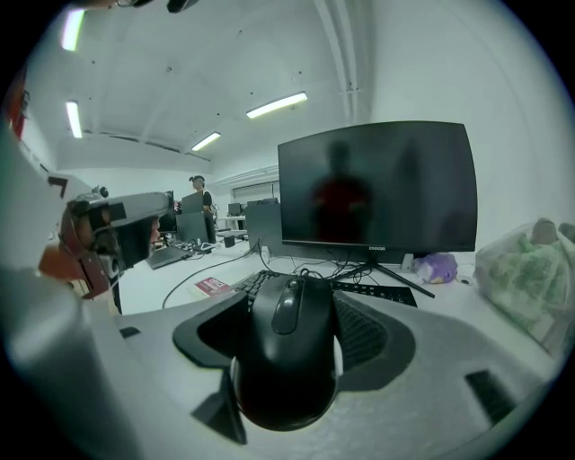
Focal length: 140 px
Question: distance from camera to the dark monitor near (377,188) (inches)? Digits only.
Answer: 12.7

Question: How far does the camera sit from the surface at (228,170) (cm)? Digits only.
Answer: 452.0

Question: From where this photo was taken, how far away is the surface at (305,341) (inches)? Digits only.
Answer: 2.9

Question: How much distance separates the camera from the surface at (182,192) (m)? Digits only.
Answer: 3.931

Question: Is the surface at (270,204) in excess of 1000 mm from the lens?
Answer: no

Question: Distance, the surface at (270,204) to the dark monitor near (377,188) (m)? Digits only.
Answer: 0.416

